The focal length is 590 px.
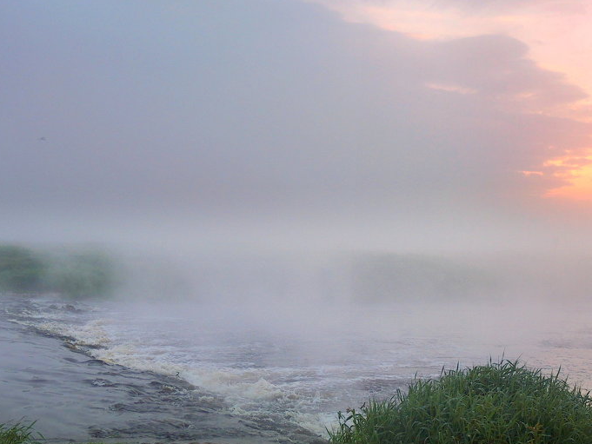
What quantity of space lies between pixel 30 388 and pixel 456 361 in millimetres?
13835

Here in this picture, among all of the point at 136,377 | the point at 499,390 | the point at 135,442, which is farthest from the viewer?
the point at 136,377

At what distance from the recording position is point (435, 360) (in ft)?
72.5

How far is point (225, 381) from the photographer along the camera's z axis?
58.9 ft

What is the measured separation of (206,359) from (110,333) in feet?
24.7

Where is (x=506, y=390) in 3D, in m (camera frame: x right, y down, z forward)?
(2.78, 2.23, 7.53)

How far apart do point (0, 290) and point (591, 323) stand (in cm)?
3703

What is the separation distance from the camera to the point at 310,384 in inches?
690

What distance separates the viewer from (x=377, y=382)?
17.7m

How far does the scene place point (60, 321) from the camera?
97.4ft

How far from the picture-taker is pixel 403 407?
23.0ft

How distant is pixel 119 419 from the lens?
13642 millimetres

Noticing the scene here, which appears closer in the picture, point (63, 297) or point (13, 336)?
point (13, 336)

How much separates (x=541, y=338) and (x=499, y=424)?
24.3 m

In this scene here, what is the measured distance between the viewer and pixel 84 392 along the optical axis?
52.9 ft

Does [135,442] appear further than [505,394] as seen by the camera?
Yes

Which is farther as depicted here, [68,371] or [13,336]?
[13,336]

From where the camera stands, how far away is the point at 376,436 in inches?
258

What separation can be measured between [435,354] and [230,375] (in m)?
9.16

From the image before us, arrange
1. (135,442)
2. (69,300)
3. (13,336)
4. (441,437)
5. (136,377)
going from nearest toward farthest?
(441,437), (135,442), (136,377), (13,336), (69,300)

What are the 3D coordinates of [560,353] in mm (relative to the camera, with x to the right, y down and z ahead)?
(10936, 5454, 23409)

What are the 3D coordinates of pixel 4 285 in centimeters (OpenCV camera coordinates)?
(-1894, 420, 4125)

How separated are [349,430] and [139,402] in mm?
9536
